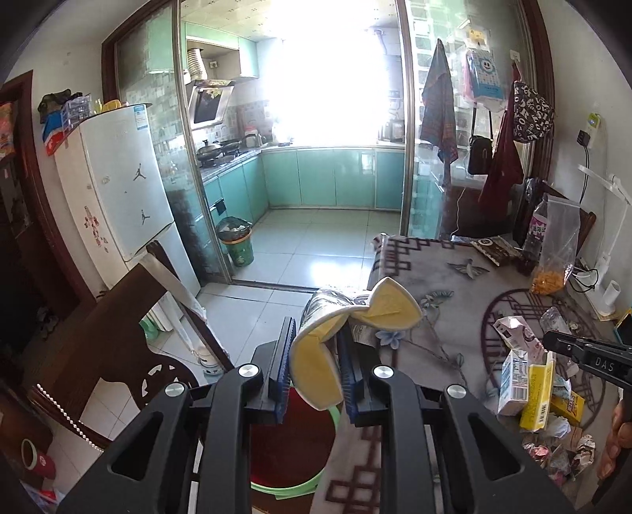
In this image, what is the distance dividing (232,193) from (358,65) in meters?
2.051

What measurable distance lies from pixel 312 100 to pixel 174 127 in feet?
6.278

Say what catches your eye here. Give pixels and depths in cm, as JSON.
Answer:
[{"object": "kitchen cabinets", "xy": [316, 177], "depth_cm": 256.5}, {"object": "crushed paper cup", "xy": [315, 365], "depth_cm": 9.6}, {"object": "fridge", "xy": [118, 177], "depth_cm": 90.4}, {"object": "tablecloth", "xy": [434, 284], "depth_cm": 54.3}]

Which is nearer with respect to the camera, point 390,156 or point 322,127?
point 390,156

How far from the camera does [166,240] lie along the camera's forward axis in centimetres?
134.9

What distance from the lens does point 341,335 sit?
103 millimetres

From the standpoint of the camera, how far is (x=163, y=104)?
1.051m

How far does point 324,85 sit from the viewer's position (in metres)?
2.297

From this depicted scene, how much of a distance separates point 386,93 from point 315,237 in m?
1.870

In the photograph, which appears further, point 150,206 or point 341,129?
point 341,129

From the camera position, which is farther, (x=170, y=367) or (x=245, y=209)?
(x=245, y=209)

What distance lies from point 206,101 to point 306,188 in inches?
59.27

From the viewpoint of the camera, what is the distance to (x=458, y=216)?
1.068m

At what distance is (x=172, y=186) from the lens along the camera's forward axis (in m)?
1.429

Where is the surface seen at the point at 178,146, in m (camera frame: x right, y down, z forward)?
(-0.881, -0.765, 1.225)

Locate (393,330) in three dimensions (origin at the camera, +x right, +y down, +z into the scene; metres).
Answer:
(0.036, 0.030, 0.107)

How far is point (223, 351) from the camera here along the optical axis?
1.886 feet

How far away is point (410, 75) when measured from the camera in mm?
768
